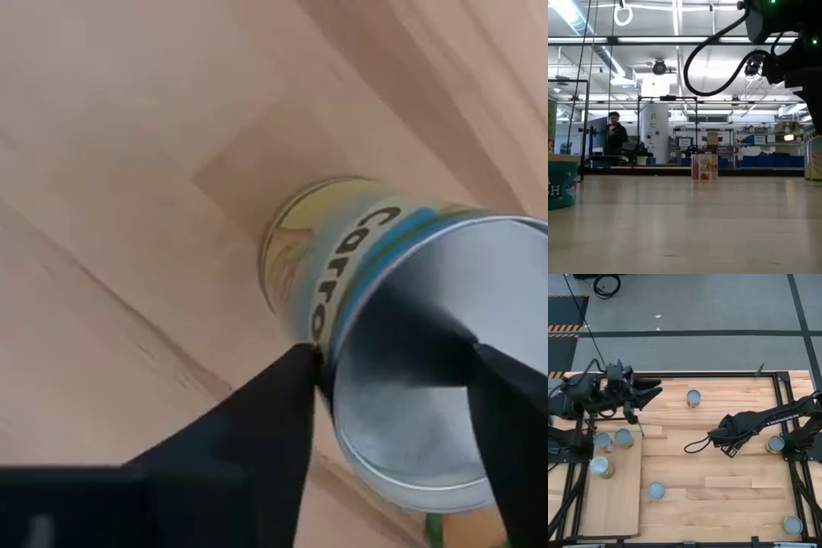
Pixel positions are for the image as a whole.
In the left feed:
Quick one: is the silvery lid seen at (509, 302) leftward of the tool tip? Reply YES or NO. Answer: NO
